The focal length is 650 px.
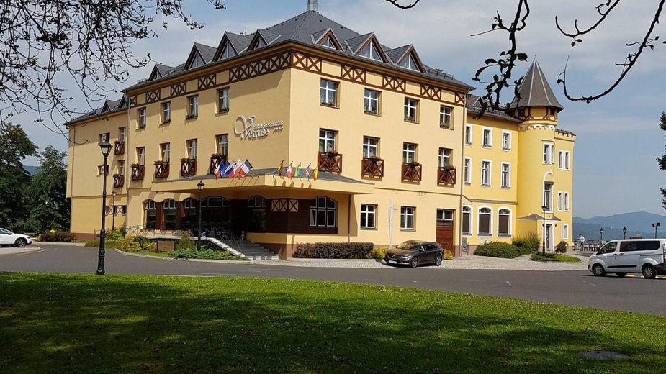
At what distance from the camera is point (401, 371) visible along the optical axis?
22.5 feet

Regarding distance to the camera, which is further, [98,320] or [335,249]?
[335,249]

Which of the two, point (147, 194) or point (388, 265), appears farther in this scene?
point (147, 194)

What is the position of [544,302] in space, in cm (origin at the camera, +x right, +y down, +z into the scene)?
(502, 274, 1550)

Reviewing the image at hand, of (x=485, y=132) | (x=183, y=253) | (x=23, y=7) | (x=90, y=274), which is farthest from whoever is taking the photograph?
(x=485, y=132)

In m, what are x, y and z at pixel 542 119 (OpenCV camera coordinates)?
(16.17, -5.20, 50.35)

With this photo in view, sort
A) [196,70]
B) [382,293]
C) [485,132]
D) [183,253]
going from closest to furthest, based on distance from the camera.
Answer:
[382,293] < [183,253] < [196,70] < [485,132]

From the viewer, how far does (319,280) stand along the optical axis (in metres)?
19.4

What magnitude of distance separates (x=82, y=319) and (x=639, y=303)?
13.3 metres

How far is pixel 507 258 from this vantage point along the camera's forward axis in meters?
43.7

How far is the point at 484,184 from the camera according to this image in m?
49.1

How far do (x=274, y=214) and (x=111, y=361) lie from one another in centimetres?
2893

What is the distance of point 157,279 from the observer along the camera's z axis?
1662cm

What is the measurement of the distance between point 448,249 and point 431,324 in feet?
110

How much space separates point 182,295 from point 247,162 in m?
22.4

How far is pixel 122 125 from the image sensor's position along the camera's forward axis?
1970 inches

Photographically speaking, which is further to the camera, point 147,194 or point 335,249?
point 147,194

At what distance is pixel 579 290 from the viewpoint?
20470 mm

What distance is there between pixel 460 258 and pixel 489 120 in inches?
508

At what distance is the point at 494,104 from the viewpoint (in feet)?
13.1

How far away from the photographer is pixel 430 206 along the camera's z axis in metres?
41.8

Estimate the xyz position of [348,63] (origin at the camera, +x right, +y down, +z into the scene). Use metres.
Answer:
(0.87, -7.12, 37.29)

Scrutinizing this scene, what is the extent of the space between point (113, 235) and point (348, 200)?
18055 mm
